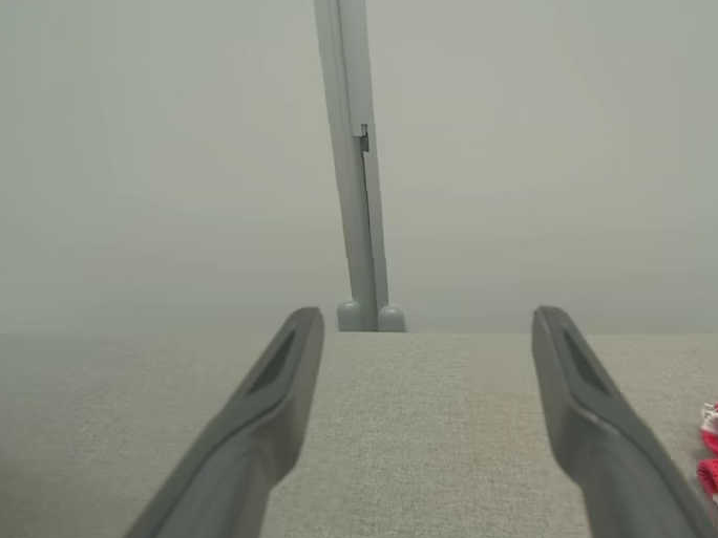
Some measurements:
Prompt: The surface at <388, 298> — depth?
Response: 768 mm.

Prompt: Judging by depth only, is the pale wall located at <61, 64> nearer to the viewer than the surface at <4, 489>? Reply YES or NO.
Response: NO.

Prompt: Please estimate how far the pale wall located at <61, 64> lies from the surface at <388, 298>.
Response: 546 mm.

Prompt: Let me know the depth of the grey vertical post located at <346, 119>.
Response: 684 mm.

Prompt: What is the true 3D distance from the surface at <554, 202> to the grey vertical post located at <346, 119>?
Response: 291 mm.

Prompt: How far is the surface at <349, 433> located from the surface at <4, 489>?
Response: 205 mm.

